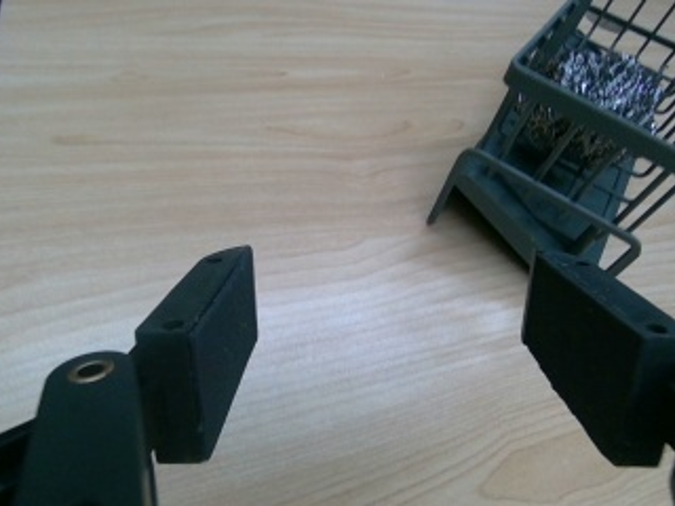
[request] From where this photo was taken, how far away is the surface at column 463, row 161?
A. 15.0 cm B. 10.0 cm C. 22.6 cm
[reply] C
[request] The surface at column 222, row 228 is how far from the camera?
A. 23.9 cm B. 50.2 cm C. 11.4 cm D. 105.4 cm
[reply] A
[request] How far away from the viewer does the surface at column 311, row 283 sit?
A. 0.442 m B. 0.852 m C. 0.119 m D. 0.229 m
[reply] D
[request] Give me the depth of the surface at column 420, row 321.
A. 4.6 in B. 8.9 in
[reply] B
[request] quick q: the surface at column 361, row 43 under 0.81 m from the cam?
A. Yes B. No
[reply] A
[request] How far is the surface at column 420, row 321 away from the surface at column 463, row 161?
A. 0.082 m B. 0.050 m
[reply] A
